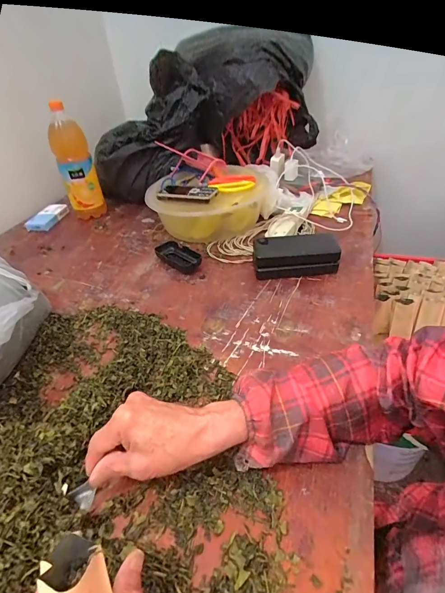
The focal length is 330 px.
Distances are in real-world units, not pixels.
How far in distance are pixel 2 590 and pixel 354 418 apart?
1.126ft

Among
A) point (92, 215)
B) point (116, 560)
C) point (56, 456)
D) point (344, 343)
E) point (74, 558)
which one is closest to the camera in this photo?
point (74, 558)

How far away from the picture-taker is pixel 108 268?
70.6cm

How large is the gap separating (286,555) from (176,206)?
602 millimetres

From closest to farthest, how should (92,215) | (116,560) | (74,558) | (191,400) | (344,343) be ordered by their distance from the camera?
(74,558) → (116,560) → (191,400) → (344,343) → (92,215)

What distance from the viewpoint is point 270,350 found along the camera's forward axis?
0.494 meters

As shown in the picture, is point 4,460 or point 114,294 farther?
point 114,294

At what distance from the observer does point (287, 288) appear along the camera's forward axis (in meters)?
0.602

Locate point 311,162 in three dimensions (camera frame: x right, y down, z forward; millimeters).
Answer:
(233, -349, 872)

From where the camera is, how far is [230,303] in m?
0.581

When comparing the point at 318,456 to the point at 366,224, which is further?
the point at 366,224

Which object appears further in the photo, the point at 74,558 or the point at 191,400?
the point at 191,400

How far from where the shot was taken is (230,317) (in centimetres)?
55.4

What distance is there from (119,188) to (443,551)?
3.063 feet

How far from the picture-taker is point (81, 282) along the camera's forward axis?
66.7 cm

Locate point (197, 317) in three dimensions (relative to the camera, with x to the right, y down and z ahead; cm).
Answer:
(-4.1, 3.5, 56.2)

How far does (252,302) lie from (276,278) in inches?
3.23

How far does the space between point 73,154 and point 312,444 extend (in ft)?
2.640

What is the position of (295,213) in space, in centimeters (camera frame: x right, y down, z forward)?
(16.3, -18.6, 74.6)

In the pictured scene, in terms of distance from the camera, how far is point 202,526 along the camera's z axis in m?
0.327

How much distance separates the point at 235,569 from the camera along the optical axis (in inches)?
11.59

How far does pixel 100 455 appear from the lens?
1.082 ft

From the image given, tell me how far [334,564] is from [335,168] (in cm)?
98.5
